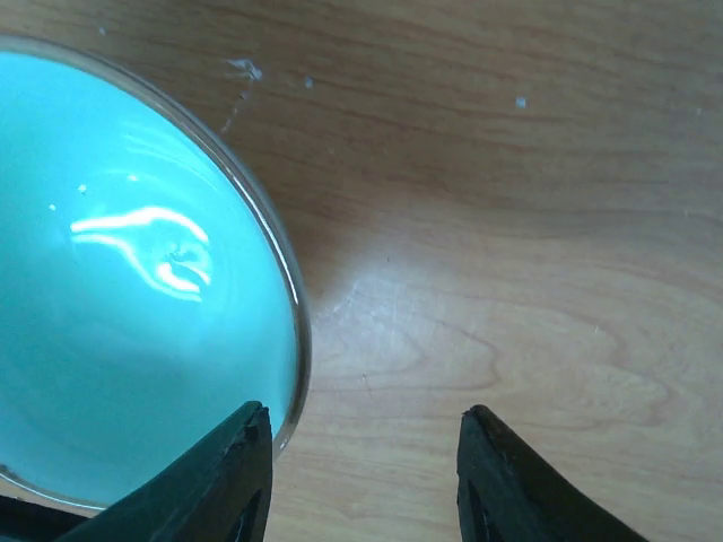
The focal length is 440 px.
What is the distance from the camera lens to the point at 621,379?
0.512ft

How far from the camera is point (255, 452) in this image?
83mm

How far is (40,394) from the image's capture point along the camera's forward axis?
0.411 ft

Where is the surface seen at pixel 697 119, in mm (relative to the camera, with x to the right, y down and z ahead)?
(96, -43, 125)

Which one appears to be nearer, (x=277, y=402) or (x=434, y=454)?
(x=277, y=402)

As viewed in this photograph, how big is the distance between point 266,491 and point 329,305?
0.076 m

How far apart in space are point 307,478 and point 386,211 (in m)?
0.123

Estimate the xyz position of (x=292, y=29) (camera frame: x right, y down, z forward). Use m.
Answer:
(-0.021, -0.071, 0.130)

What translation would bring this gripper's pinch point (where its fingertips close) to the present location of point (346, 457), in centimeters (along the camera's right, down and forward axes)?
(-0.8, 4.7, 8.9)

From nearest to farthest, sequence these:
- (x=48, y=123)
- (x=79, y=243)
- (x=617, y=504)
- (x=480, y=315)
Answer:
(x=48, y=123)
(x=79, y=243)
(x=480, y=315)
(x=617, y=504)

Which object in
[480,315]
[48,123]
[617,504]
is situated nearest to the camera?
[48,123]

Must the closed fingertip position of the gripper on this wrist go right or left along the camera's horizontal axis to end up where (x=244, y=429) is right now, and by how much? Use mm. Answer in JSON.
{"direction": "left", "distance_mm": 22}

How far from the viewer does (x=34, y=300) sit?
12.4cm

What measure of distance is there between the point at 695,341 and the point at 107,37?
8.52 inches

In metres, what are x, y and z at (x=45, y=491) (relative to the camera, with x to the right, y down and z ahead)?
(-0.087, 0.062, 0.121)

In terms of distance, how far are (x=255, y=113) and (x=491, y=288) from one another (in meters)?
0.097

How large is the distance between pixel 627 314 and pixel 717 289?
2.8 cm

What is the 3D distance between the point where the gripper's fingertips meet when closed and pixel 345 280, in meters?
0.068

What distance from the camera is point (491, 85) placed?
12.9 centimetres

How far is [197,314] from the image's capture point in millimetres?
137

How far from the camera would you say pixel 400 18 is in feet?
0.413

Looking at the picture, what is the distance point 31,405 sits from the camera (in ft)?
0.407

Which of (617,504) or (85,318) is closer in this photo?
(85,318)

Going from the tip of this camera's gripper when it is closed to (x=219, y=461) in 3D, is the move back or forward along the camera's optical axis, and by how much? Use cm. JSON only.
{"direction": "back", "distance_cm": 3.0}

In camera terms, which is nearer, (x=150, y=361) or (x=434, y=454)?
(x=150, y=361)

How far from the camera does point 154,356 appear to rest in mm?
136
